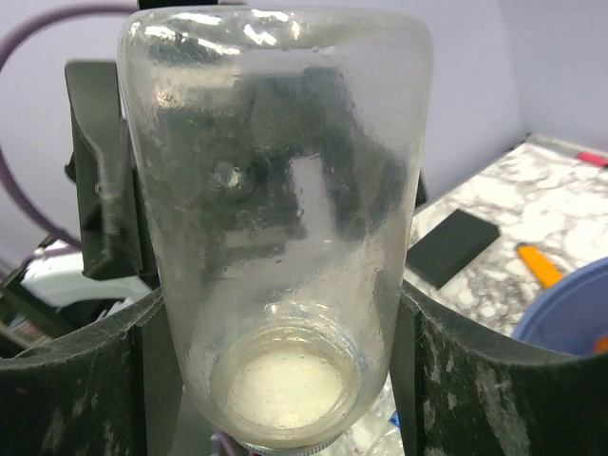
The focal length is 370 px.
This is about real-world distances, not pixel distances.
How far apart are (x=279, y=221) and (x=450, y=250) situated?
2.129ft

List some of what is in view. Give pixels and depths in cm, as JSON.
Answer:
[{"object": "orange marker", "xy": [540, 266], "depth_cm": 57.6}, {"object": "flat black rectangle", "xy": [454, 245], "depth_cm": 68.3}]

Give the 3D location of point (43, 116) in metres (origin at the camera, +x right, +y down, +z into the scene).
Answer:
(-0.406, -0.176, 0.566)

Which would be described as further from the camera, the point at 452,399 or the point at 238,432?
the point at 238,432

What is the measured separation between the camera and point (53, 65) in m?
0.541

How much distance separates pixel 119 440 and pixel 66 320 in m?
0.425

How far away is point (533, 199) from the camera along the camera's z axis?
2.294 ft

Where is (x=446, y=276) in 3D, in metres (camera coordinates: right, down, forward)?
(0.248, 0.082, 0.658)

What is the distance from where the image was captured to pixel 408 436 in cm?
11.5

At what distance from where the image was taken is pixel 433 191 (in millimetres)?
871

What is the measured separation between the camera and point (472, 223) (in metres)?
0.698

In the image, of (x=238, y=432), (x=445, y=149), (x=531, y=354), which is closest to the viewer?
(x=531, y=354)

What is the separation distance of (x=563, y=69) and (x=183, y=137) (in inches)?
32.61

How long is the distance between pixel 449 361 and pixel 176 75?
0.272 ft

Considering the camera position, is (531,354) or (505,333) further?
(505,333)

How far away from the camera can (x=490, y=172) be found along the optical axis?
2.657 ft

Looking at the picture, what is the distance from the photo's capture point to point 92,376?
0.072 metres

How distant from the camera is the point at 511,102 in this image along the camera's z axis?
2.702ft
